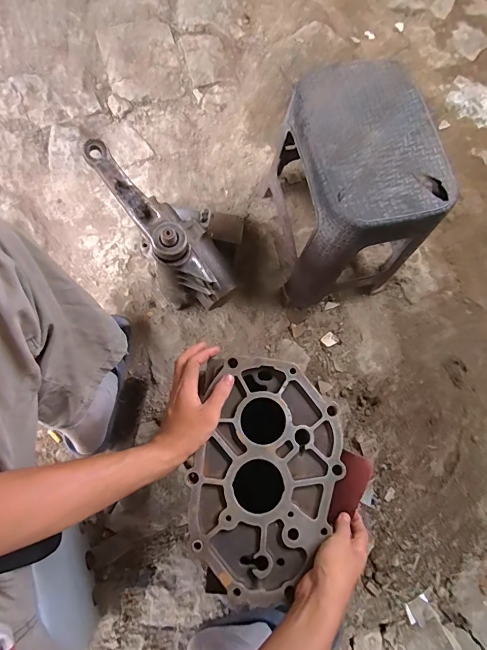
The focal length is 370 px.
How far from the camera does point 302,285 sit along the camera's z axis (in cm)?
72.2

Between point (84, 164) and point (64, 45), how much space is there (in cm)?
31.4

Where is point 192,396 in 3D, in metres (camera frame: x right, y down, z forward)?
(-0.062, 0.086, 0.447)

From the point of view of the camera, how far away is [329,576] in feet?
1.305

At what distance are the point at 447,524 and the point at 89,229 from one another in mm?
913

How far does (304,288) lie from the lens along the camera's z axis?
72.4 cm

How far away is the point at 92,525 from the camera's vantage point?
615mm

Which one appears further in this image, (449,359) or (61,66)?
(61,66)

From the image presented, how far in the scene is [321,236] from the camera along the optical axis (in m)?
0.581

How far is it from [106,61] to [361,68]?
2.055 ft

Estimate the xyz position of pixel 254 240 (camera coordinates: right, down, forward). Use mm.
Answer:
(24, -183, 808)

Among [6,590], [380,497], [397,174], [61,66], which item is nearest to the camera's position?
[6,590]

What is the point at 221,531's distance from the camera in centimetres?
43.2

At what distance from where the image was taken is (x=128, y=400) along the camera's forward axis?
64.6 centimetres

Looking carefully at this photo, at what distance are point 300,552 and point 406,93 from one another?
654 millimetres

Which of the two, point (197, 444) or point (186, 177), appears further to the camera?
point (186, 177)

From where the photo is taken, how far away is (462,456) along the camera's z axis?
0.720 meters

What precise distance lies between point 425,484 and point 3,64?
1267mm

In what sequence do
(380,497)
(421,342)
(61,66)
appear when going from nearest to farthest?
1. (380,497)
2. (421,342)
3. (61,66)

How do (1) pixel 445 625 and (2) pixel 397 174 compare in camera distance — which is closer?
(2) pixel 397 174

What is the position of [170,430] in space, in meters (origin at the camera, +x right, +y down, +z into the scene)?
(-0.084, 0.121, 0.427)

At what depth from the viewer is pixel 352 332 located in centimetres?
77.6

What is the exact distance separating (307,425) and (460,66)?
100.9cm
